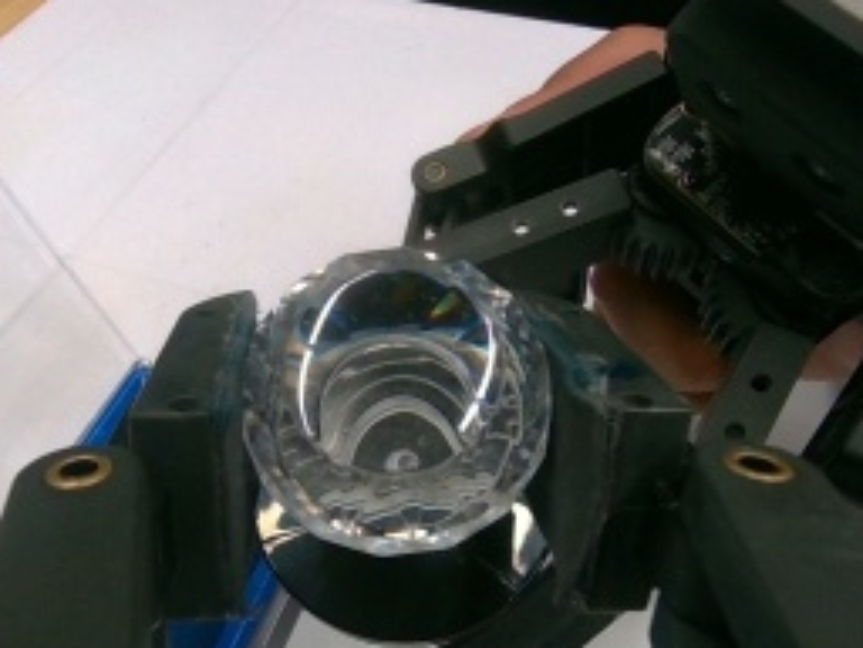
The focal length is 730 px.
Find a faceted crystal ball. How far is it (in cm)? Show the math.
Pixel: (396, 383)
Opposite edges: (396, 251), (396, 551)
Span in the image = 551 - 251 = 300 px
Real span ≈ 4.0 cm
Distance from the camera = focal length × real span / span in the image = 730 × 4.0 / 300 = 9.7 cm
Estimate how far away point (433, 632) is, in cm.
11.4
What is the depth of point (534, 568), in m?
0.110
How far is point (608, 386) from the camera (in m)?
0.085
